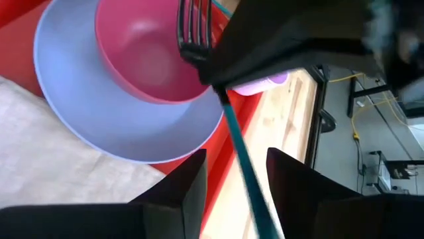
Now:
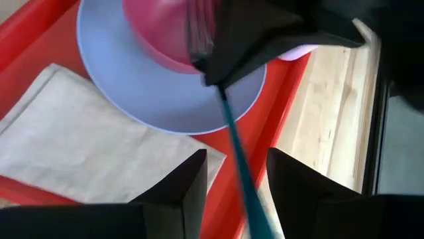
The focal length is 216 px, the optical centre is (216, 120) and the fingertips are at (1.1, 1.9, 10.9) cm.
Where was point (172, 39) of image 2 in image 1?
[137, 67]
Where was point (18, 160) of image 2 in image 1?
out of view
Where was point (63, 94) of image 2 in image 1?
[5, 111]
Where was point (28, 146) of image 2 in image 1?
out of view
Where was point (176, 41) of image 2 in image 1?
[141, 69]
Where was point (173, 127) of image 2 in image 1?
[128, 154]
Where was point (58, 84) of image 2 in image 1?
[1, 99]
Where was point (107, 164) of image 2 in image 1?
[51, 192]
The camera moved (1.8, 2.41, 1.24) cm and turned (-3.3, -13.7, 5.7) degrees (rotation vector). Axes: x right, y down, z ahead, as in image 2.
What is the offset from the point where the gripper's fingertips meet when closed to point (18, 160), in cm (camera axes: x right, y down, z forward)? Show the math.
Same point in image 1: out of view, so can't triangulate
Depth by eye ~ 20.8 cm
Right of the camera ~ -19.4 cm
Down from the camera ~ 4.0 cm
Offset = (right, down, depth) - fingertips = (-19.4, 4.0, 20.8) - (1.1, 1.9, 10.9) = (-20.5, 2.1, 9.9) cm
Between the fingers? no
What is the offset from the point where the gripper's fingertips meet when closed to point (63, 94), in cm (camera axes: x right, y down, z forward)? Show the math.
Same point in image 1: (5, 111)
Lens distortion: small
Corrected for the turn = (5, 111) rotated by (3.3, 13.7, -5.7) degrees = (87, 116)
Parallax in x = 87 - 63 = 24 px
Pixels from centre = 87 - 216 = -129 px
Depth = (focal length * move right - pixels from centre * move ahead) / parallax = (216 * 1.8 - (-129) * 1.24) / 24 = (388.8 - (-159.96)) / 24 = 548.76 / 24 = 22.9 cm
Right of the camera ~ -16.4 cm
Down from the camera ~ -2.8 cm
Offset = (right, down, depth) - fingertips = (-16.4, -2.8, 22.9) - (1.1, 1.9, 10.9) = (-17.5, -4.7, 12.0) cm
Between the fingers? no
